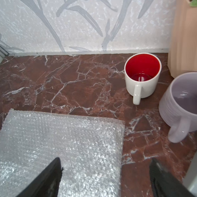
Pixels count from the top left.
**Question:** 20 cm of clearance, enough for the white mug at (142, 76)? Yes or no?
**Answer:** Yes

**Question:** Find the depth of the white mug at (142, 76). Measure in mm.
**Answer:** It's roughly 333 mm from the lens.

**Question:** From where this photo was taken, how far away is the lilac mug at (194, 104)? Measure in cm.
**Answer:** 27.8 cm, roughly.

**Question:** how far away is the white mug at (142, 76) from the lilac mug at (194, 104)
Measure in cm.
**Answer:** Just about 14.5 cm.

